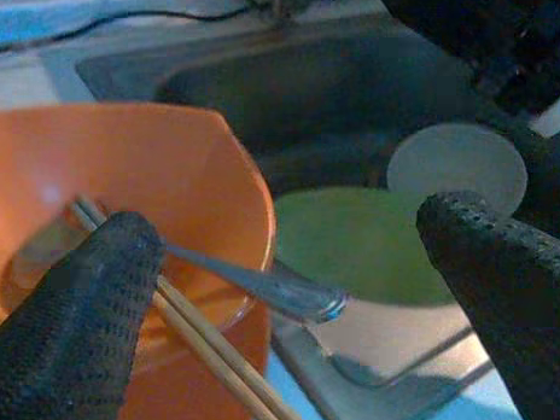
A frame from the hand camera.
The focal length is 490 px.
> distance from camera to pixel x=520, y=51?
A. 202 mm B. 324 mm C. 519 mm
A. 202 mm
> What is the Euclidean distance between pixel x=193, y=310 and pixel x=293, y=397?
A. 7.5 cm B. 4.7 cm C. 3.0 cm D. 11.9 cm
A. 7.5 cm
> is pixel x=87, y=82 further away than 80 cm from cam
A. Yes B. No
B. No
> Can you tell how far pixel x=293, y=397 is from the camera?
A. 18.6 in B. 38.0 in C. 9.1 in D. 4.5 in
C. 9.1 in
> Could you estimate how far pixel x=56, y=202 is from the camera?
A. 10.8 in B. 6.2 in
A. 10.8 in
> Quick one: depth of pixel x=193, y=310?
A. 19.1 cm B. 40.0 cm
A. 19.1 cm
